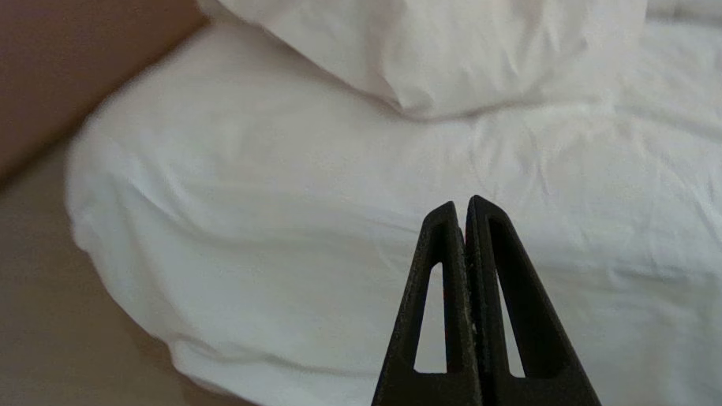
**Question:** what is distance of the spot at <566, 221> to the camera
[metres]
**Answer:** 0.409 metres

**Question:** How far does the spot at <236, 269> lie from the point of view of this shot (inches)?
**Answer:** 19.2 inches

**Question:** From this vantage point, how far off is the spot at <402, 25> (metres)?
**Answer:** 0.456 metres

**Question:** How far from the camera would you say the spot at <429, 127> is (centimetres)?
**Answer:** 47.3 centimetres

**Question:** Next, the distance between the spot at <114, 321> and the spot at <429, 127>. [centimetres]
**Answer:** 79.8 centimetres

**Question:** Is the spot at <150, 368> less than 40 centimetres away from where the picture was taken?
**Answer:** No

